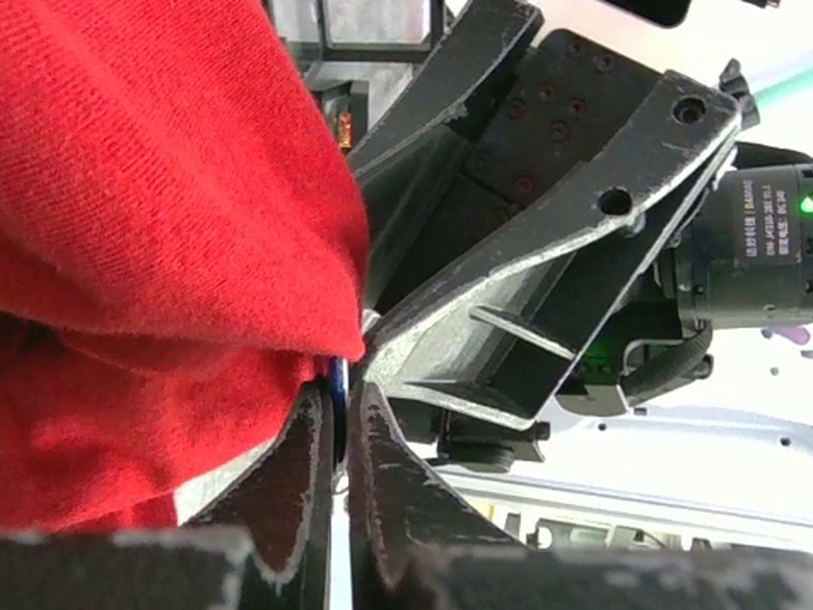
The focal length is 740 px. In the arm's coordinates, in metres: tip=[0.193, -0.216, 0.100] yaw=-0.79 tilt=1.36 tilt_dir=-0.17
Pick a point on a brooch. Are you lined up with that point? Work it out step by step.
Brooch: at (342, 383)
Going straight down, the gripper lands at: (182, 379)
Gap right in the image ≈ -0.011 m (measured parallel to the ground, though from here the point appears right of the landing spot)
Gap up in the image ≈ 0.007 m
Image right, in the arm's axes = (cos(yaw), sin(yaw)) = (cos(-0.79), sin(-0.79)) = (0.704, -0.710)
Image up, in the arm's axes = (-sin(yaw), cos(yaw)) = (0.710, 0.704)
Move = gap right · image right + gap up · image up = -0.011 · (0.704, -0.710) + 0.007 · (0.710, 0.704) = (-0.003, 0.013) m
Target = tip + move = (0.193, -0.216) + (-0.003, 0.013) = (0.190, -0.203) m
Distance to move = √((-0.003)² + 0.013²) = 0.013 m
Lined up (within 0.02 m)? 0.013 < 0.02, so yes
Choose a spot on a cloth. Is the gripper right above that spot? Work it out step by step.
Cloth: at (45, 113)
Going straight down, the gripper lands at: (182, 379)
Gap right in the image ≈ -0.062 m
Gap up in the image ≈ 0.057 m
Image right, in the arm's axes = (cos(yaw), sin(yaw)) = (cos(-0.79), sin(-0.79)) = (0.704, -0.710)
Image up, in the arm's axes = (-sin(yaw), cos(yaw)) = (0.710, 0.704)
Move = gap right · image right + gap up · image up = -0.062 · (0.704, -0.710) + 0.057 · (0.710, 0.704) = (-0.003, 0.084) m
Target = tip + move = (0.193, -0.216) + (-0.003, 0.084) = (0.190, -0.132) m
Distance to move = √((-0.003)² + 0.084²) = 0.084 m
Lined up (within 0.02 m)? 0.084 ≥ 0.02, so no
